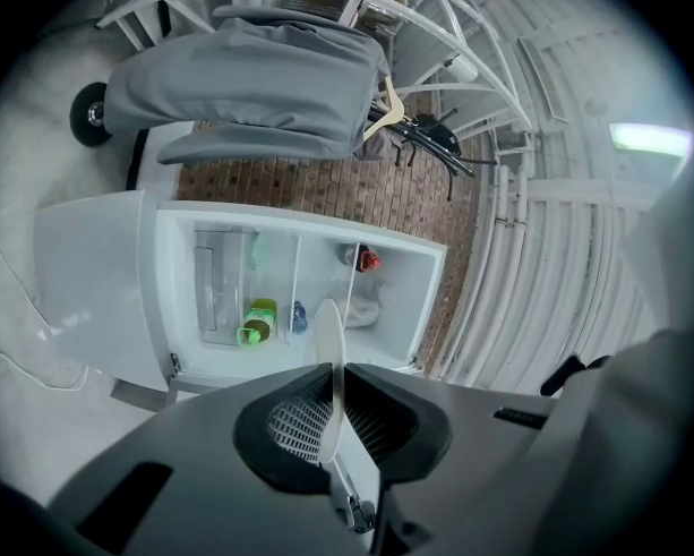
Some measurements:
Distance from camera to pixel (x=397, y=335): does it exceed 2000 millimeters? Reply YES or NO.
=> NO.
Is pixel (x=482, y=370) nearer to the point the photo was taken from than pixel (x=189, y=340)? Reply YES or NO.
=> NO.
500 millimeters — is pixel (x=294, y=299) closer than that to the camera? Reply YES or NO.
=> NO.
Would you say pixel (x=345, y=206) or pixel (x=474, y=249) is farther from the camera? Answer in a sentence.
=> Ranking pixel (x=345, y=206) and pixel (x=474, y=249) by depth, the farther comes out as pixel (x=474, y=249).
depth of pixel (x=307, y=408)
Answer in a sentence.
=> The camera is separated from pixel (x=307, y=408) by 75 millimeters.
